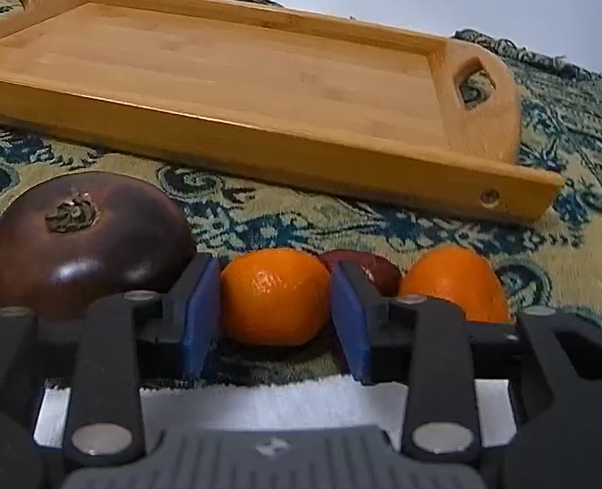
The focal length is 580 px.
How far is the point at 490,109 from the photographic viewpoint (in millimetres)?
294

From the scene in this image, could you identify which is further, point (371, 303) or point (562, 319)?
point (371, 303)

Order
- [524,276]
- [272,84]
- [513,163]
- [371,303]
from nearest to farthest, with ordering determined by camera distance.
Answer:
[371,303]
[524,276]
[513,163]
[272,84]

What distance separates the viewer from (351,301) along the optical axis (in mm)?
120

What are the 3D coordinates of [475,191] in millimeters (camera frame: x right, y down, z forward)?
(75, -21, 242)

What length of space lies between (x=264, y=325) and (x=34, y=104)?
0.590ft

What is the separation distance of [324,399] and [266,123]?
13.4 cm

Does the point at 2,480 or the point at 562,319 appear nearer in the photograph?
the point at 2,480

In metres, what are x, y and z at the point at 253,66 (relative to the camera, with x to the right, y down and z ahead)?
(-0.031, -0.115, 0.366)

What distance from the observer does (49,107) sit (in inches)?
9.82

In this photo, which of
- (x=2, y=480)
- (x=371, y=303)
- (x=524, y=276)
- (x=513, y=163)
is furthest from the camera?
(x=513, y=163)

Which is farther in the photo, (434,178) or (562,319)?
(434,178)

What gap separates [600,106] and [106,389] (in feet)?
1.768

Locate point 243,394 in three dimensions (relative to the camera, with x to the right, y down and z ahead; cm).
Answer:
(-1.5, 4.0, 14.9)

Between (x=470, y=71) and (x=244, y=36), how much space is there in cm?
17.3

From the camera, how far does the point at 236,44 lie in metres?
0.404

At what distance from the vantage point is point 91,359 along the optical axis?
7.8 cm

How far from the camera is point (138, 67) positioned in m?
0.335

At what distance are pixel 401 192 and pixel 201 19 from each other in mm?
289

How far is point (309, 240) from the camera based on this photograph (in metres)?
0.228

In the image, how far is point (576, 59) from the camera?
0.740 meters

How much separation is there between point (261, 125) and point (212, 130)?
0.071ft

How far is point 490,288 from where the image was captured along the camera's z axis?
0.175 m
